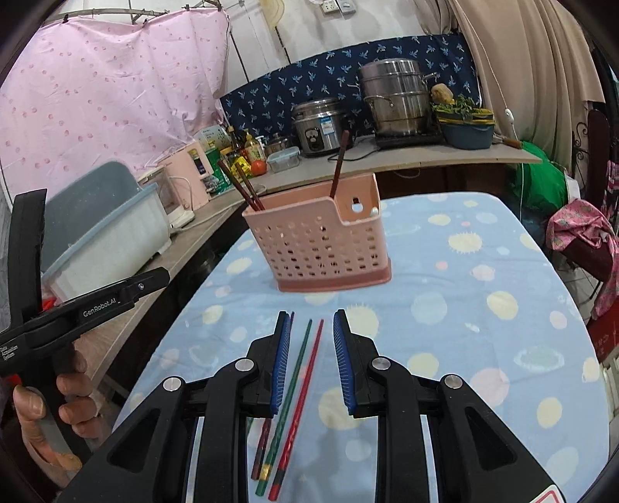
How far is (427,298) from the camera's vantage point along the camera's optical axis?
11.24 inches

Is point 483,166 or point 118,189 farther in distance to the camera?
point 483,166

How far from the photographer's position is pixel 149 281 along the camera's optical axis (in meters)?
0.166

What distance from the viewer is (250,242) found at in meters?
0.599

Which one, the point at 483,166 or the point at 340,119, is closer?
the point at 483,166

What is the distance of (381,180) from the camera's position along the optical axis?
2.656 ft

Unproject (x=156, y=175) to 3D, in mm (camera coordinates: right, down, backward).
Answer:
(-507, -277, -630)

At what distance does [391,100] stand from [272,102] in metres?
0.735

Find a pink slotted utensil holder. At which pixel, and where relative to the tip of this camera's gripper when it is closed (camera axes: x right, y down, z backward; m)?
[321, 242], offset (0.012, -0.060, -0.188)

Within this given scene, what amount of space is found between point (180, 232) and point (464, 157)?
937 mm

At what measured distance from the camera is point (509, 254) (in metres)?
0.285

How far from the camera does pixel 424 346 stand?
0.235 metres

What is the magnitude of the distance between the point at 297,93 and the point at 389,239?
1.108 metres

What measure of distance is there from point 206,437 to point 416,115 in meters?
1.016

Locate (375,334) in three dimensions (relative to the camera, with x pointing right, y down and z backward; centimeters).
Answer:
(7.8, 9.0, -27.3)

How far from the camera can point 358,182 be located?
31.5 cm

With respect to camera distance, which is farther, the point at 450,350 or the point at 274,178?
the point at 274,178

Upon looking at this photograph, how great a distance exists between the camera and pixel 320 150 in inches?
38.55
